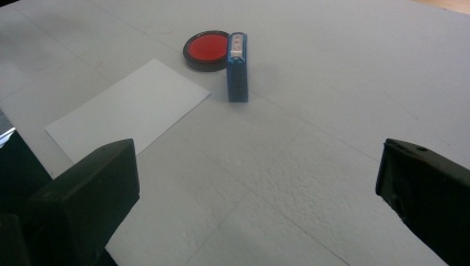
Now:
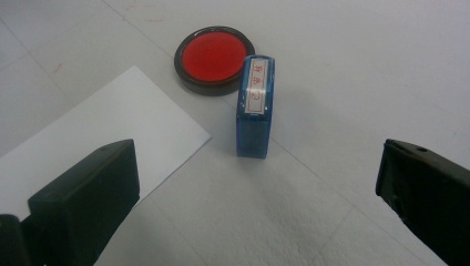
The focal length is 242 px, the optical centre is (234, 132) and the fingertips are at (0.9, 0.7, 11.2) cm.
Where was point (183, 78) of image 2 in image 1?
[189, 60]
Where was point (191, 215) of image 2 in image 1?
[200, 136]
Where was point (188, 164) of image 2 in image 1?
[196, 109]
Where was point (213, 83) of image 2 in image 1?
[210, 61]
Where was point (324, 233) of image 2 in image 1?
[287, 137]
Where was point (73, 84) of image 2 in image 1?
[111, 72]
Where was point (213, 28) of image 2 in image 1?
[209, 31]
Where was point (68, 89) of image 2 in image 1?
[108, 75]
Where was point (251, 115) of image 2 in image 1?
[234, 59]
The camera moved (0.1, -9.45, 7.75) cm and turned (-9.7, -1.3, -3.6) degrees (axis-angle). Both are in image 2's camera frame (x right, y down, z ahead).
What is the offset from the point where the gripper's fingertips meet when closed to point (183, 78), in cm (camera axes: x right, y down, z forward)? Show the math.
Same point in image 1: (189, 60)
Lens distortion: small
Without the rotation = (189, 60) rotated by (9.7, 1.3, 3.6) degrees = (198, 10)
Shift in y = 10 - 78 = -68 px
Pixels from centre = 10 - 132 = -122 px
Depth = (focal length · move down - pixels from centre · move ahead) / shift = (242 · (-9.45) - (-122) · 7.75) / (-68) = (-2286.9 - (-945.5)) / (-68) = -1341.4 / (-68) = 19.7 cm
Right of the camera = (x - centre x) · depth / focal length = (183 - 234) · 19.7 / 242 = -4.2 cm
Down from the camera = (y - centre y) · depth / focal length = (78 - 132) · 19.7 / 242 = -4.4 cm
Offset = (right, down, depth) - fingertips = (-4.2, -4.4, 19.7) - (0.9, 0.7, 11.2) = (-5.1, -5.1, 8.5) cm
Is that point where the fingertips would close? no
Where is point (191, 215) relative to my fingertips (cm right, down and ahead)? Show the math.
Same point in image 1: (200, 136)
Lens distortion: small
Without the rotation = (200, 136) rotated by (9.7, 1.3, 3.6) degrees = (206, 93)
Shift in y = 93 - 215 = -122 px
Pixels from centre = 93 - 132 = -39 px
Depth = (focal length · move down - pixels from centre · move ahead) / shift = (242 · (-9.45) - (-39) · 7.75) / (-122) = (-2286.9 - (-302.25)) / (-122) = -1984.65 / (-122) = 16.3 cm
Right of the camera = (x - centre x) · depth / focal length = (191 - 234) · 16.3 / 242 = -2.9 cm
Down from the camera = (y - centre y) · depth / focal length = (215 - 132) · 16.3 / 242 = 5.6 cm
Offset = (right, down, depth) - fingertips = (-2.9, 5.6, 16.3) - (0.9, 0.7, 11.2) = (-3.8, 4.9, 5.1) cm
Is that point where the fingertips would close? no
